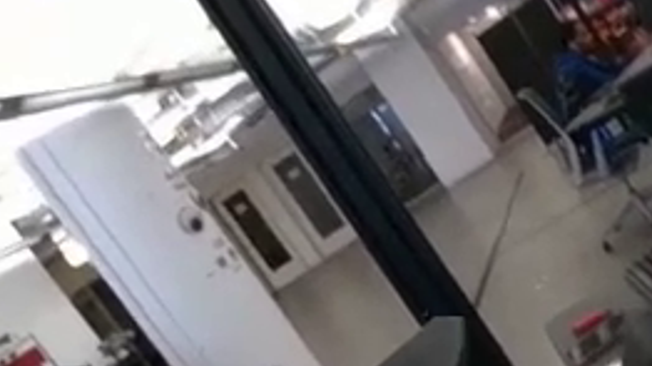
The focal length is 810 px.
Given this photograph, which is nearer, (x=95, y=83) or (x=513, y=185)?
(x=95, y=83)

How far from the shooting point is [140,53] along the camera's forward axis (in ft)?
14.971

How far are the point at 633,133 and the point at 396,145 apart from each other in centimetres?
198.0

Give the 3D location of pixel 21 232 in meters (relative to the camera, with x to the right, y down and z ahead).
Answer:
(-1.817, 0.310, 5.306)

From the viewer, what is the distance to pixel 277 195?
516.9cm

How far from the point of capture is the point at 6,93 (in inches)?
144.98

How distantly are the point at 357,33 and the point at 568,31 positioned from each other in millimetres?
1316

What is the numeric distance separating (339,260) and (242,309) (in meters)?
0.955

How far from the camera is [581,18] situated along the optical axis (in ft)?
15.593

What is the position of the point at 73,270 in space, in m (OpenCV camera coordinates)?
(-1.531, 0.547, 5.348)

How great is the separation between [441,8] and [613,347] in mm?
4194

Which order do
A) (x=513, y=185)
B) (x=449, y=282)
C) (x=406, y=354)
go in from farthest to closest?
(x=513, y=185), (x=449, y=282), (x=406, y=354)

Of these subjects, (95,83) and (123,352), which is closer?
(95,83)

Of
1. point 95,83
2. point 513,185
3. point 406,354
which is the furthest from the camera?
point 513,185

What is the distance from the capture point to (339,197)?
62.8 centimetres

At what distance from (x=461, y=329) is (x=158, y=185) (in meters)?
4.444

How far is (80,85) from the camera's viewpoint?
4.129 metres

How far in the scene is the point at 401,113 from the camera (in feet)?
17.237

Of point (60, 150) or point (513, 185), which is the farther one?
point (513, 185)

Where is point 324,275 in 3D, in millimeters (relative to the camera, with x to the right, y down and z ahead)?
(13, 586, 5200)

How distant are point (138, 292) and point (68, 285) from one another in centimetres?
126.9

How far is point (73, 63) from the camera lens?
4245 mm

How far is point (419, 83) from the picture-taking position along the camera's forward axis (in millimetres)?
5234
